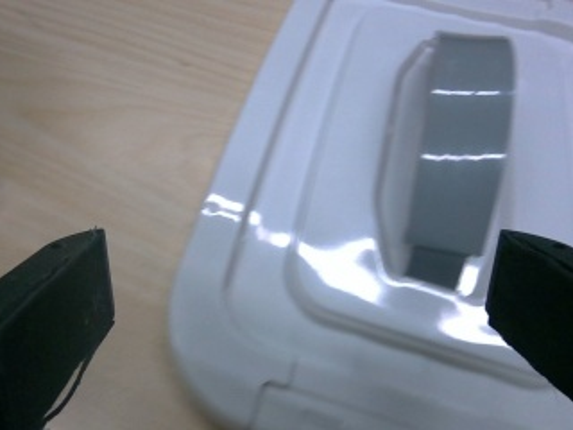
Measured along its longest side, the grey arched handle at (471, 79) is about 9.0 centimetres.
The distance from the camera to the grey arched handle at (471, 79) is 12.4 centimetres.
